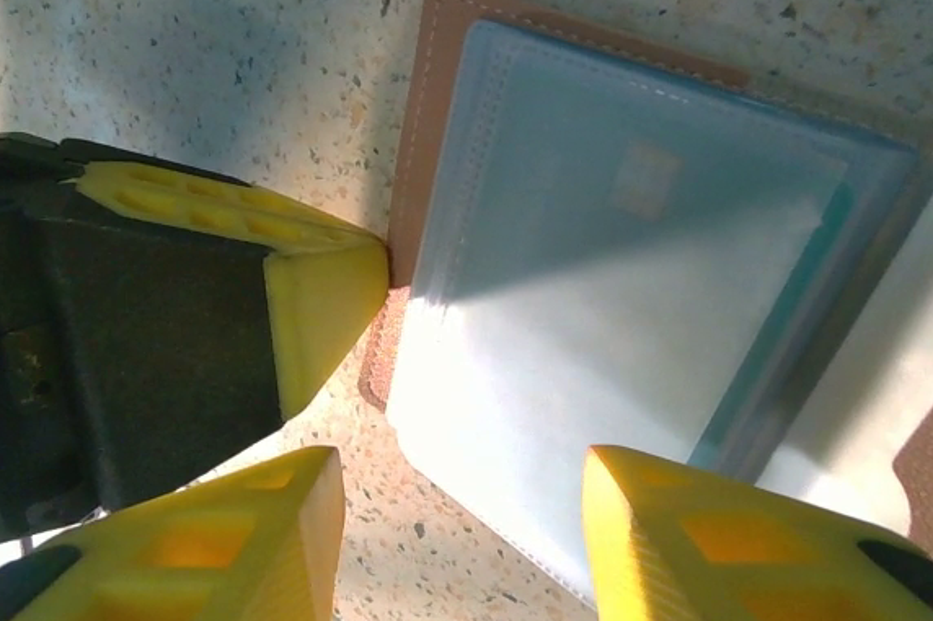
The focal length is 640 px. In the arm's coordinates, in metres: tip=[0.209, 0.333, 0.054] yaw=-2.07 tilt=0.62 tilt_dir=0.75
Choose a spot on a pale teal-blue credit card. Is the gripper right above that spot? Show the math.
Pale teal-blue credit card: at (581, 331)
Going straight down, the gripper lands at: (554, 392)
Error right in the picture ≈ 0.005 m
Error up in the picture ≈ 0.013 m
Picture right, in the arm's axes = (cos(yaw), sin(yaw)) = (cos(-2.07), sin(-2.07)) = (-0.479, -0.878)
Picture up, in the arm's axes = (-sin(yaw), cos(yaw)) = (0.878, -0.479)
Move = error right × picture right + error up × picture up = 0.005 × (-0.479, -0.878) + 0.013 × (0.878, -0.479) = (0.009, -0.011) m
Target = tip + move = (0.209, 0.333) + (0.009, -0.011) = (0.218, 0.322) m
Length of the move = √(0.009² + (-0.011)²) = 0.014 m
Lined up (within 0.02 m)? 0.014 < 0.02, so yes
